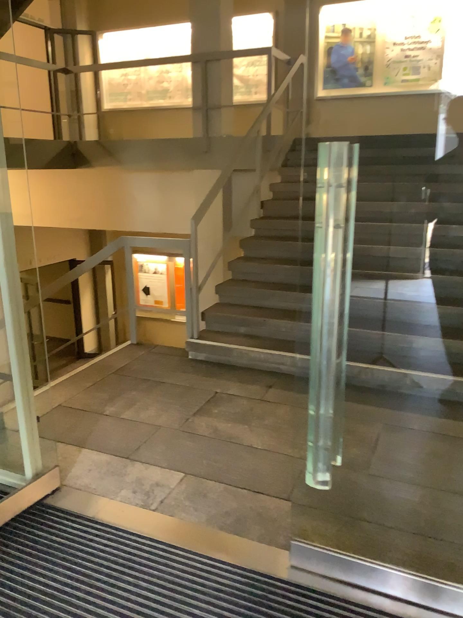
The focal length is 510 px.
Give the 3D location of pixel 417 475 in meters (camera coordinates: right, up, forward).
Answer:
(0.92, -0.86, 2.53)

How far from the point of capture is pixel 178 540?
6.80 feet

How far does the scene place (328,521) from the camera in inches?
87.0

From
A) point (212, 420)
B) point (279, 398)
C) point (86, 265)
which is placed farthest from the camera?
point (86, 265)

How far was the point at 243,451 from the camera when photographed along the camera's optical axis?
2.75 m

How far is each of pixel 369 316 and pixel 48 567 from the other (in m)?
2.76

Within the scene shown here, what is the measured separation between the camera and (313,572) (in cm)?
190

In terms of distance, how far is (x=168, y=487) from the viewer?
2.43m

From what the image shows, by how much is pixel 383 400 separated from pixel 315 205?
5.78 feet

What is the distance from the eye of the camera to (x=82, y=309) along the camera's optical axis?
4488 mm

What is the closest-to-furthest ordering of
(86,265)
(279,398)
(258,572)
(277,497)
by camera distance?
(258,572) < (277,497) < (279,398) < (86,265)

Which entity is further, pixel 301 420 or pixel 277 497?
pixel 301 420

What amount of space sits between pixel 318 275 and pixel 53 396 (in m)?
2.32

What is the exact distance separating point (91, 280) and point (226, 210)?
55.0 inches

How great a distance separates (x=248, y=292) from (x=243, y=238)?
75 cm

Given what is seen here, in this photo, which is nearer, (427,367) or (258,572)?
(258,572)

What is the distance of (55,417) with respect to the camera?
10.3ft

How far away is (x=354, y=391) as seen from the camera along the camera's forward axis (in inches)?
136

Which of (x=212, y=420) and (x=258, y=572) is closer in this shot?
(x=258, y=572)

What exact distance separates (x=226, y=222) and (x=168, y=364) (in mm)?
1527

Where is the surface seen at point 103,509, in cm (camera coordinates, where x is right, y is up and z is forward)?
(-56, -92, 226)

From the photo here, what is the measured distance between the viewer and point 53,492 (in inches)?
93.3

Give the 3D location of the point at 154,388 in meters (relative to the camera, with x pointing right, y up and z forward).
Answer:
(-0.53, -0.60, 3.55)
